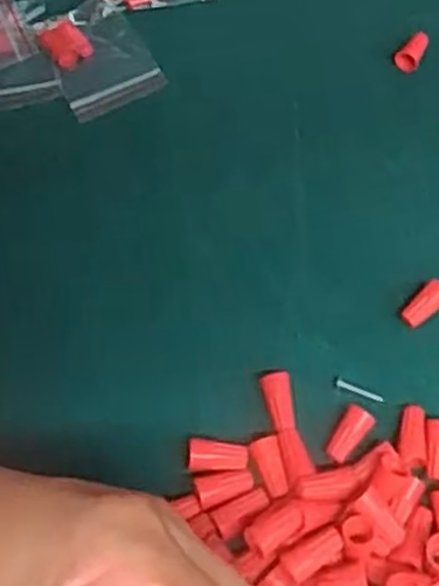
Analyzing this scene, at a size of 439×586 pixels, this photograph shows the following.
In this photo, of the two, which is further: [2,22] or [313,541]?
[2,22]

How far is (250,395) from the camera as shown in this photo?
1.170 ft

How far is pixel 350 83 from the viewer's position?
1.430 feet

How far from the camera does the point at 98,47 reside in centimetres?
44.9

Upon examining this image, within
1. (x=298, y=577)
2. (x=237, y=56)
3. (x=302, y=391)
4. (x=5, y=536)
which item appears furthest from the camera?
(x=237, y=56)

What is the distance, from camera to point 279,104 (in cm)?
43.5

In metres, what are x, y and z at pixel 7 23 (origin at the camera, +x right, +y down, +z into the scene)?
(-0.114, -0.145, 0.453)

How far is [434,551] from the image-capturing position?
31.3 centimetres

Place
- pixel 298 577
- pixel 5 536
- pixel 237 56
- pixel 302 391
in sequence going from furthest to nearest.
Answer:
pixel 237 56
pixel 302 391
pixel 298 577
pixel 5 536

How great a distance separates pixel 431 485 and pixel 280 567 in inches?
2.58

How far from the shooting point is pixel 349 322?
0.373 m

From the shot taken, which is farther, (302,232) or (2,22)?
(2,22)

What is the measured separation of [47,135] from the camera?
1.418 ft

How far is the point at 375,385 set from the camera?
357mm

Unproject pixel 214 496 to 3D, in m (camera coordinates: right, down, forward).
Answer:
(-0.002, 0.076, 0.335)

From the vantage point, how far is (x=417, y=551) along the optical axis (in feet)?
1.046

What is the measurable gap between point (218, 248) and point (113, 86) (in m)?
0.106

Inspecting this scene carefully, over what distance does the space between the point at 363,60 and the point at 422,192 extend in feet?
0.280

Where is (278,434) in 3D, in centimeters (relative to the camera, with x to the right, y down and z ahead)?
(2.3, 5.5, 34.3)

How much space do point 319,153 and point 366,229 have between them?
0.050m

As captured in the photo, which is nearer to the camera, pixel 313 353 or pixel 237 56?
pixel 313 353

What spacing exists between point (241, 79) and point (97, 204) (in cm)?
10.2

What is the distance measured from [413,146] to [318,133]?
4.9 centimetres
